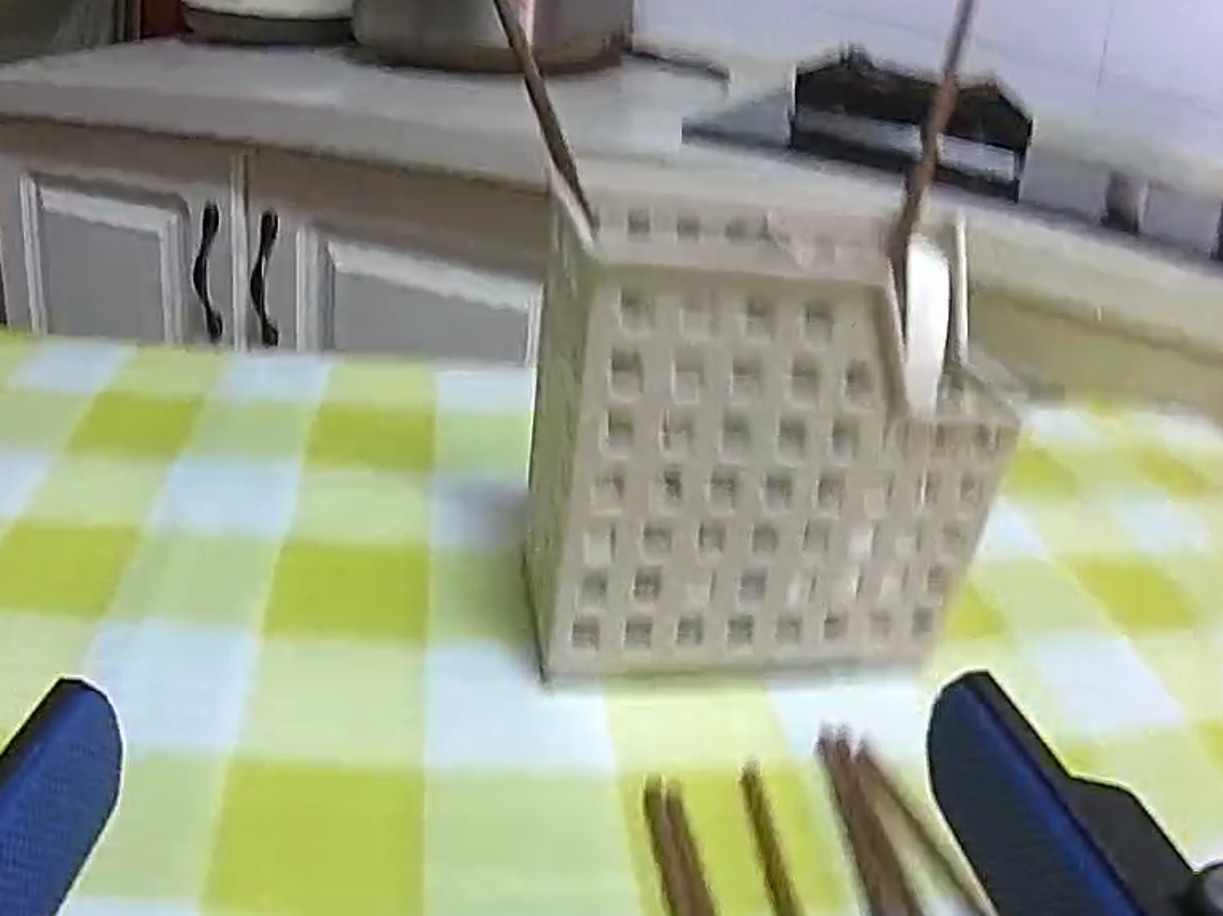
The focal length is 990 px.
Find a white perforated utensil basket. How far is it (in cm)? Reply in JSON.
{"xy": [751, 461], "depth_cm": 27.5}
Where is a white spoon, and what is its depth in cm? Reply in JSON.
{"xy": [923, 305], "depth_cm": 31.9}
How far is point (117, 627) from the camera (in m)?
0.312
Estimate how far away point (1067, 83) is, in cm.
100.3
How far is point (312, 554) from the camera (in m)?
0.364
